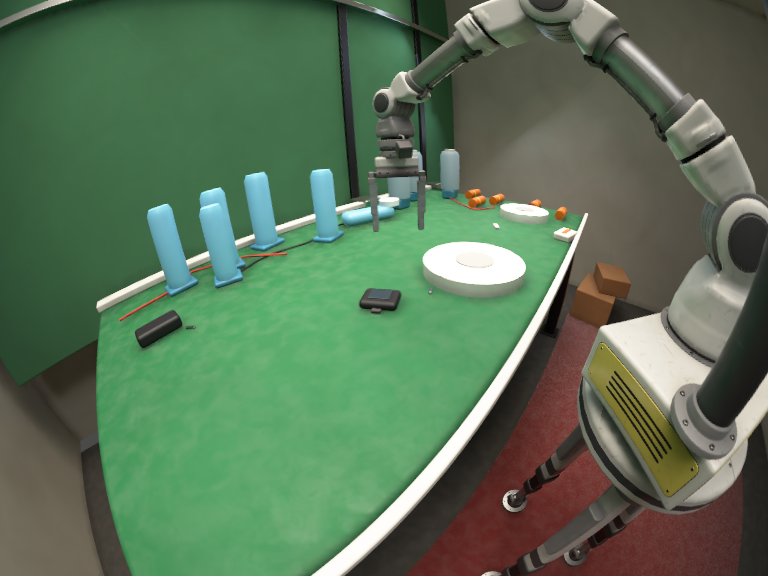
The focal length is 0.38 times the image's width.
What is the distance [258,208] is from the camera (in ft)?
3.184

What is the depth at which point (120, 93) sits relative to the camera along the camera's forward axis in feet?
1.909

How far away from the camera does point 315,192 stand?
97.8 centimetres

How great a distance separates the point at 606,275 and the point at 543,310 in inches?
59.09

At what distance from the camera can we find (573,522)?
0.968 ft

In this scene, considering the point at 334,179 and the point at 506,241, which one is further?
the point at 334,179

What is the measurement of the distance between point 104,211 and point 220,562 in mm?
1147

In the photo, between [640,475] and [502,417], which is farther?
[502,417]

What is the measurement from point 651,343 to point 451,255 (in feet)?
1.950

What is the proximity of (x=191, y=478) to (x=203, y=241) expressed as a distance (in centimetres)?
103.5

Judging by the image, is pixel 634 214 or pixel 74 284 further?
pixel 634 214

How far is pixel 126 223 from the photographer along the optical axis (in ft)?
2.572

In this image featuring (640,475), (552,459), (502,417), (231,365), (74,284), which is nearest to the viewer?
(640,475)

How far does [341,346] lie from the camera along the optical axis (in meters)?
0.534

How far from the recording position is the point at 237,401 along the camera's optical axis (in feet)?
1.353

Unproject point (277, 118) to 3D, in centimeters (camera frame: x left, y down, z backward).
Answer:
(48.9, -77.8, -113.0)

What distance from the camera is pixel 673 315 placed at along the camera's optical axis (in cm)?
24.1

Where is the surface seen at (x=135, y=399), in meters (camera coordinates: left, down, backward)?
(0.475, 0.213, -0.389)

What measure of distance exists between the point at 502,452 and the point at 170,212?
1.453m

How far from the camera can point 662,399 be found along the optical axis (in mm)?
171

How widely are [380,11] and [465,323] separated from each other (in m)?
1.865

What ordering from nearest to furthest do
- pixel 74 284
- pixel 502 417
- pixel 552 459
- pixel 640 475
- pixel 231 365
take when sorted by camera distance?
1. pixel 640 475
2. pixel 231 365
3. pixel 552 459
4. pixel 74 284
5. pixel 502 417

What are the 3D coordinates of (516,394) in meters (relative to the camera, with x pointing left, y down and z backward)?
(-0.640, 0.514, -1.254)
